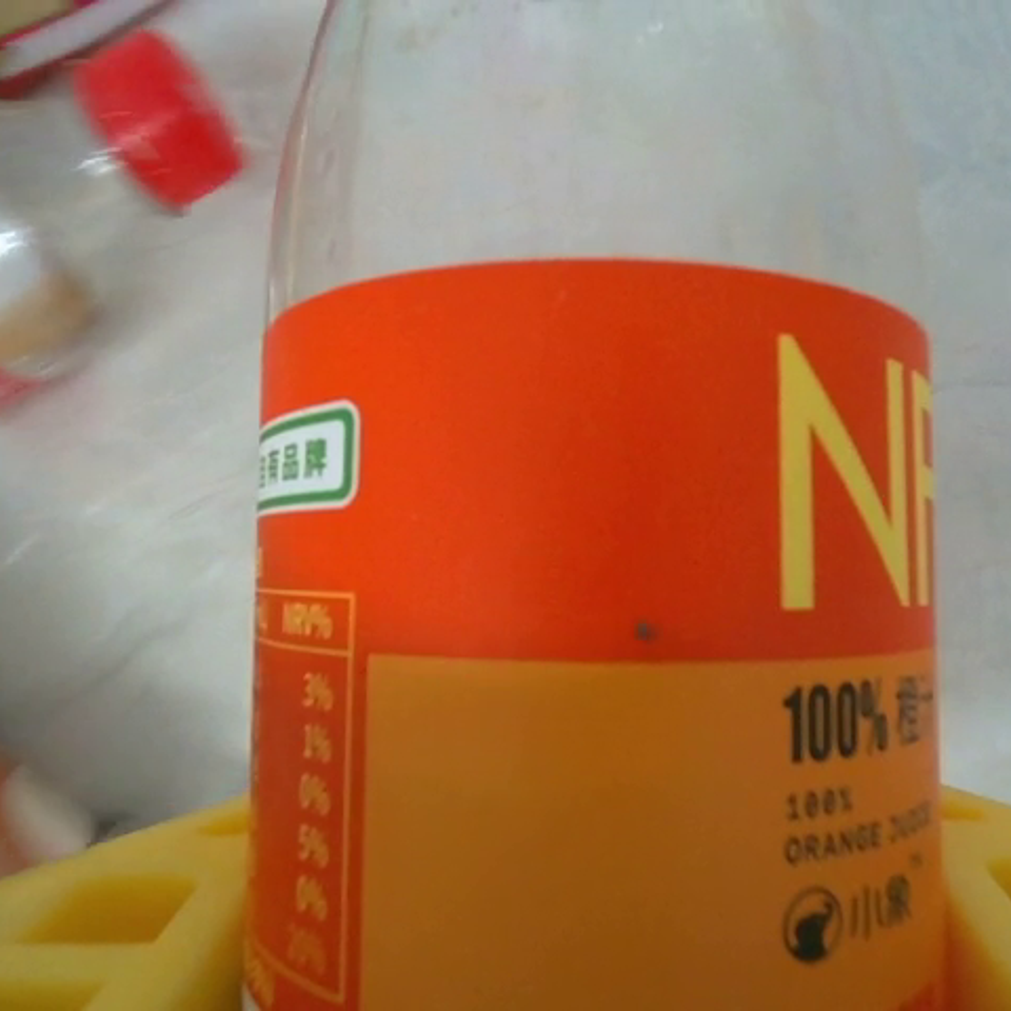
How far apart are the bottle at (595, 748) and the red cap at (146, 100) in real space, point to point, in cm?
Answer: 16.0cm
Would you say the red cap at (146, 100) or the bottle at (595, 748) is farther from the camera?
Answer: The red cap
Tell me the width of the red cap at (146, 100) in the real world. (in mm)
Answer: 21mm
